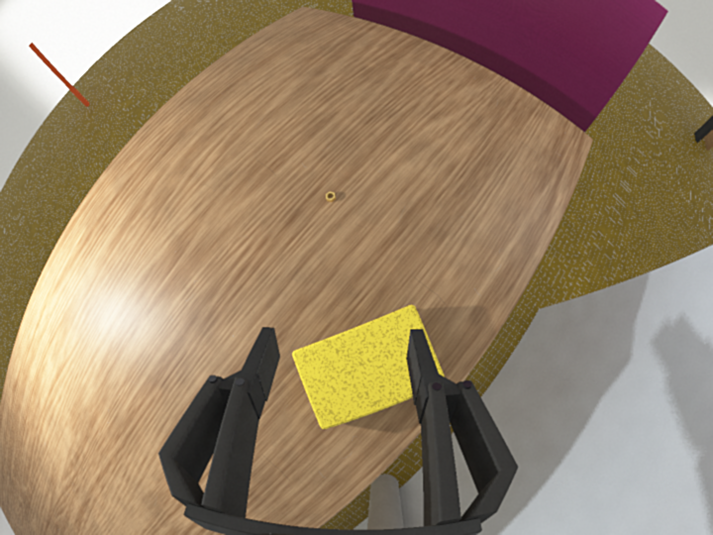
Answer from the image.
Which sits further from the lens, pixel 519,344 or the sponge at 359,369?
pixel 519,344

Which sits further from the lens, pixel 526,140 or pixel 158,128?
pixel 158,128

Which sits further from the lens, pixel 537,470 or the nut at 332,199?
pixel 537,470

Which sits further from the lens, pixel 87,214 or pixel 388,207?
pixel 87,214

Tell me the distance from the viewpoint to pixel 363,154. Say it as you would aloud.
thirty-two centimetres

